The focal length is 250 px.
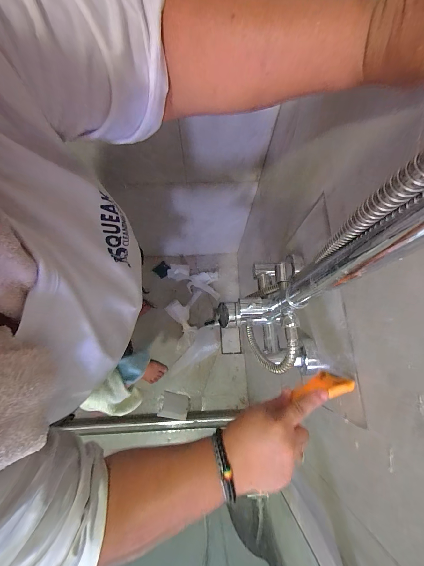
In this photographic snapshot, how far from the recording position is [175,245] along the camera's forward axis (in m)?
1.152

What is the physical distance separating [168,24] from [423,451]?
394 mm

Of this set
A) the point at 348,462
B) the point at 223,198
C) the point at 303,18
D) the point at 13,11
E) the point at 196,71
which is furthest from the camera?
the point at 223,198

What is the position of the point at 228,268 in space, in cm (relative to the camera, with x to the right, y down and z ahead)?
(8.1, -7.3, 123.6)

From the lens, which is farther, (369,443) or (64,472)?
(369,443)

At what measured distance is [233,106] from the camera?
235 mm

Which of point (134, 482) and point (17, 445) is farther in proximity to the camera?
point (134, 482)

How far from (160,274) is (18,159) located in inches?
41.53

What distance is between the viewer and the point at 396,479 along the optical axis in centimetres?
23.4

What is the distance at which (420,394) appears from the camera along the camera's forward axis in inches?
7.90

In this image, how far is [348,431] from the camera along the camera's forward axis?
31.1 centimetres

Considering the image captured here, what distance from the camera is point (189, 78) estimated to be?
0.218 metres

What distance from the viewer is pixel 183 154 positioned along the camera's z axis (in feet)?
2.032

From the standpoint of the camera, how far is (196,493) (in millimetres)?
255

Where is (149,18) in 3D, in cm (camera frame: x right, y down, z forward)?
(-4.8, -20.2, 19.2)

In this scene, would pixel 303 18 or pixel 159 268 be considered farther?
pixel 159 268

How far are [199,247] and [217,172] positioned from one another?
498mm

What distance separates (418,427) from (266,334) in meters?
0.225

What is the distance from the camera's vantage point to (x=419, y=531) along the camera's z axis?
21.2 centimetres

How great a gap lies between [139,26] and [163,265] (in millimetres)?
1069

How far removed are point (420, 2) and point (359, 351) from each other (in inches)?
11.08

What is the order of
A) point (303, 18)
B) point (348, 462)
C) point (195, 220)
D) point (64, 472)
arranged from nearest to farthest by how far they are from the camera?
point (303, 18) < point (64, 472) < point (348, 462) < point (195, 220)

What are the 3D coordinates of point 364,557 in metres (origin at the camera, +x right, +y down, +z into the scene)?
(0.179, 0.323, 0.295)
